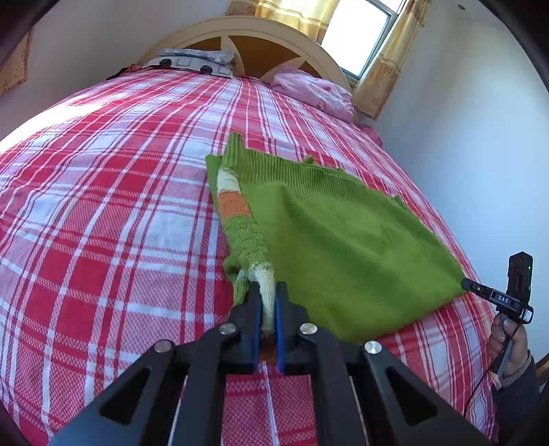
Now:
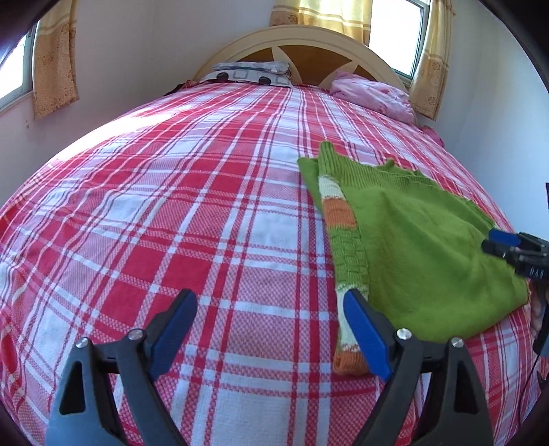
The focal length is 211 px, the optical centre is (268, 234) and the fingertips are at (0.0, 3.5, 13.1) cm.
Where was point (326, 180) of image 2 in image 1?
[225, 173]
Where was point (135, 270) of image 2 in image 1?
[48, 273]
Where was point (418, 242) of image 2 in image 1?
[318, 239]
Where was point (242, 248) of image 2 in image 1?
[137, 250]
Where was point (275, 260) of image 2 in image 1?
[165, 262]
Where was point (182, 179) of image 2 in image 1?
[94, 178]
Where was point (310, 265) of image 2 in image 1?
[199, 267]
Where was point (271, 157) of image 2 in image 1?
[182, 154]
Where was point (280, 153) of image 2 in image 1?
[192, 149]
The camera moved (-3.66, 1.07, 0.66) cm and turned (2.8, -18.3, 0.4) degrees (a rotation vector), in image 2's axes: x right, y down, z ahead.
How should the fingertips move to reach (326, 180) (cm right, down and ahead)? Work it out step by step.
Match in image 1: (225, 173)
Lens distortion: too large to triangulate
Depth by eye ≈ 20.6 cm
Right of the camera ≈ 6.0 cm
Down from the camera ≈ -5.6 cm
From the fingertips = (right, down, depth) − fingertips = (6.0, -5.6, 20.6) − (0.0, 3.5, 13.1) = (6.0, -9.1, 7.5) cm
Would the fingertips close on that exact spot? no
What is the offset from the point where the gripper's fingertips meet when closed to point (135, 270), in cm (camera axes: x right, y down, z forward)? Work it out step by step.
Match in image 1: (48, 273)
Lens distortion: too large to triangulate
Depth by eye ≈ 14.4 cm
Right of the camera ≈ -10.8 cm
Down from the camera ≈ 2.9 cm
From the fingertips = (right, down, depth) − fingertips = (-10.8, 2.9, 14.4) − (0.0, 3.5, 13.1) = (-10.8, -0.6, 1.3) cm
Would the fingertips close on that exact spot? no
